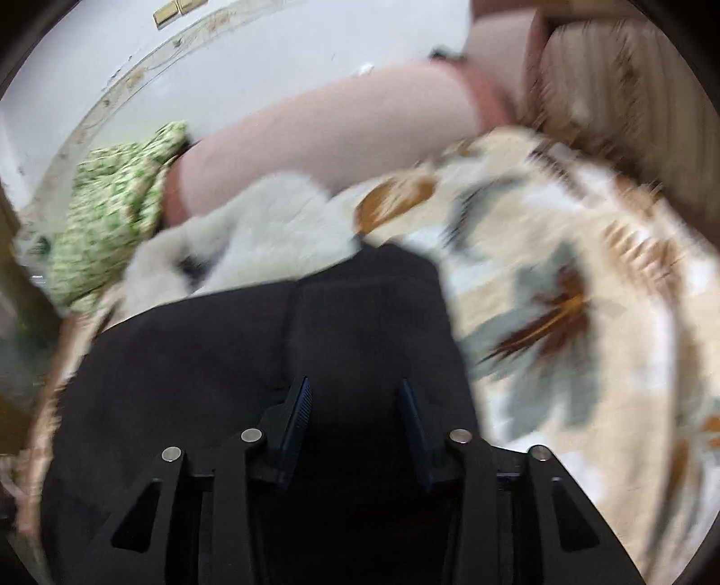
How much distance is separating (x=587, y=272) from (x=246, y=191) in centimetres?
36.4

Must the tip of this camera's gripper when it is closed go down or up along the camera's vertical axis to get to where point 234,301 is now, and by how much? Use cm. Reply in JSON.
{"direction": "up", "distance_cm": 4.2}

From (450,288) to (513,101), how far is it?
1.822 ft

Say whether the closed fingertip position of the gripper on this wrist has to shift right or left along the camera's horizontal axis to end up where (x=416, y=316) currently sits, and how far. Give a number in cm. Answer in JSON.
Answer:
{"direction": "right", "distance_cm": 3.2}

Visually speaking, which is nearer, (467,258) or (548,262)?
(548,262)

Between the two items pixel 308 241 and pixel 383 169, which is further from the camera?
pixel 383 169

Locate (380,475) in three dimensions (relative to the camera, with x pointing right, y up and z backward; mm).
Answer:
(10, -68, -100)

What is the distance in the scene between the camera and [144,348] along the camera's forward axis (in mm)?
149

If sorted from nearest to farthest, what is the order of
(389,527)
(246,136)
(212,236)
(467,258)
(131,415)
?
(389,527), (131,415), (467,258), (212,236), (246,136)

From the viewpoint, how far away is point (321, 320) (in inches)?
5.72

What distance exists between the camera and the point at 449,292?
227mm

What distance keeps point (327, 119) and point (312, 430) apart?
0.51 m

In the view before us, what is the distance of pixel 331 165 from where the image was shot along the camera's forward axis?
1.506 feet

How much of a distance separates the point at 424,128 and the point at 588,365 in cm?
48.1

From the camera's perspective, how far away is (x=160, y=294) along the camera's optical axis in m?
0.27

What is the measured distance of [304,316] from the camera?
0.486ft

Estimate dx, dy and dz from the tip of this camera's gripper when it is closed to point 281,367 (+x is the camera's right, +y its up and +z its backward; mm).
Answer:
(-38, 8, -4)

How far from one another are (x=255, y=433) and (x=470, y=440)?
6.7 centimetres

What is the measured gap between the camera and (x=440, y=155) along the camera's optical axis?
1.442ft

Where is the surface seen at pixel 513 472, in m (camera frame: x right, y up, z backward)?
(0.047, -0.049, -0.063)

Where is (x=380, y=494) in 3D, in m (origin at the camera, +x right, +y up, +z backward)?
(0.010, -0.076, -0.096)

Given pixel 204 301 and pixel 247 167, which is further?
pixel 247 167

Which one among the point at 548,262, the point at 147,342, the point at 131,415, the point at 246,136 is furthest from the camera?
the point at 246,136

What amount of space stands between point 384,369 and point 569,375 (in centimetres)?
12.8

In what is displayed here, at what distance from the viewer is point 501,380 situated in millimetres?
161

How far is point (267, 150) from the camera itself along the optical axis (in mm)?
436

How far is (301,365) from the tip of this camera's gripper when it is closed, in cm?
2.9
